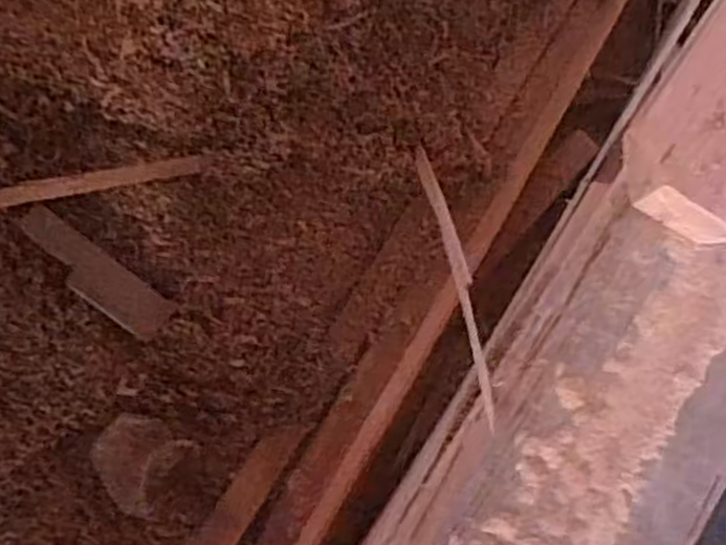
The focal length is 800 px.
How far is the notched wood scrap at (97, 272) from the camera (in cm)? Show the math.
Edges: (18, 218), (163, 326)
True size ≈ 16.8 cm
Size in pixels = √((163 − 18)² + (326 − 218)²) = 181 px
Distance from the camera = focal length × true size / size in pixels = 800 × 16.8 / 181 = 74.3 cm
